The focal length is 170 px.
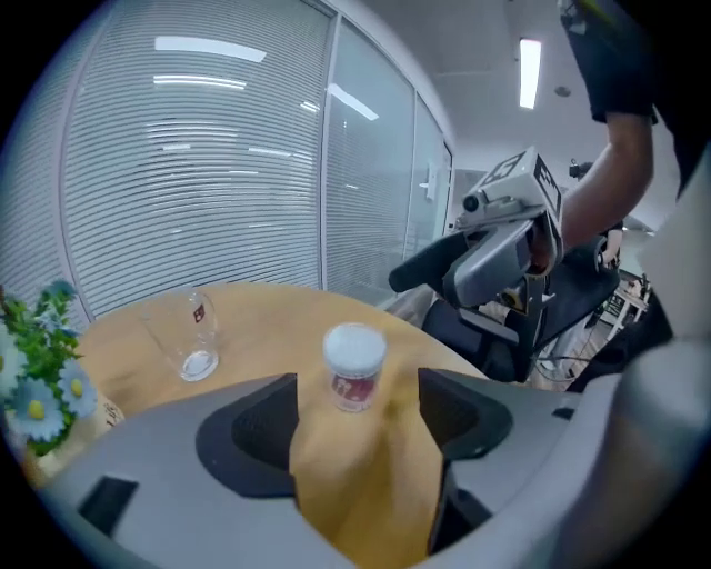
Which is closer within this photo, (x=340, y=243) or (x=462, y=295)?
(x=462, y=295)

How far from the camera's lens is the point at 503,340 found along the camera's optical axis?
44.6 cm

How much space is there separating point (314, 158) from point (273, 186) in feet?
0.87

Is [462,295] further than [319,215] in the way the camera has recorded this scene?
No

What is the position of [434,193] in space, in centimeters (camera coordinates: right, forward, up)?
(113.5, 215.3, 135.8)

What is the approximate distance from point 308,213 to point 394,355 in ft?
2.53

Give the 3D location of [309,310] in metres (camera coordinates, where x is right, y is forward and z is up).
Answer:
(-0.100, 0.337, -0.051)

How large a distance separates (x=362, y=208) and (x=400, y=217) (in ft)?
1.98

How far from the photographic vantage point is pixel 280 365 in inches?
7.97

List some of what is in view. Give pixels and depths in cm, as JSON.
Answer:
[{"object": "container", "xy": [353, 366], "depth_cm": 13.1}]

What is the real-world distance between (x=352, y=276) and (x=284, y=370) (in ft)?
3.38

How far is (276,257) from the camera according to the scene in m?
0.71

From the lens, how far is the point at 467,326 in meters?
0.51

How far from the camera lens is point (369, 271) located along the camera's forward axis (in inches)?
53.58

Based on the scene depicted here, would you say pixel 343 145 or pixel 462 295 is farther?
pixel 343 145

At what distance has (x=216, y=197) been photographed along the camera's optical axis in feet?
1.48

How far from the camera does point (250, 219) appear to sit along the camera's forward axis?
575 millimetres

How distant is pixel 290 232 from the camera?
735 millimetres
